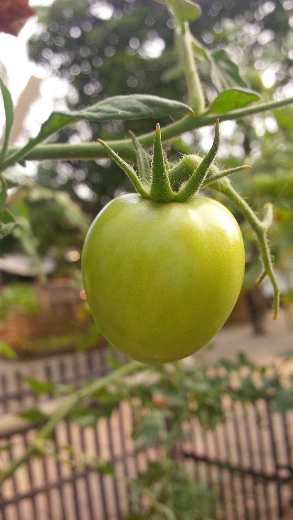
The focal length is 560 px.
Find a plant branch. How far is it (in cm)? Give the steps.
Position in the image: (259, 232)
Endpoints: (226, 178), (277, 316)
Size in the image = sqrt((277 - 226)^2 + (316 - 178)^2) = 147 px
Actual size: about 5.4 cm
Distance = focal length * actual size / size in the image = 560 * 5.4 / 147 = 20.6 cm
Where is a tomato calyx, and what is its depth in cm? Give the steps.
Position in the image: (168, 175)
Endpoints: (112, 159), (250, 167)
Size in the image = sqrt((250 - 112)^2 + (167 - 159)^2) = 138 px
Actual size: about 4.6 cm
Distance = focal length * actual size / size in the image = 560 * 4.6 / 138 = 18.7 cm
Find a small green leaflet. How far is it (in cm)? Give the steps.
Position in the image: (114, 111)
Endpoints: (31, 139), (189, 107)
Size in the image = sqrt((189 - 31)^2 + (139 - 107)^2) = 161 px
Actual size: about 5.7 cm
Distance = focal length * actual size / size in the image = 560 * 5.7 / 161 = 19.8 cm
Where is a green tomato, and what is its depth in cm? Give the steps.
Position in the image: (161, 274)
Endpoints: (124, 352), (200, 196)
Size in the image = sqrt((200 - 124)^2 + (352 - 196)^2) = 174 px
Actual size: about 5.7 cm
Distance = focal length * actual size / size in the image = 560 * 5.7 / 174 = 18.3 cm
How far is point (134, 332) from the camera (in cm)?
18.5
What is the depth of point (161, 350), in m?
0.189
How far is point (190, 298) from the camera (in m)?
0.182
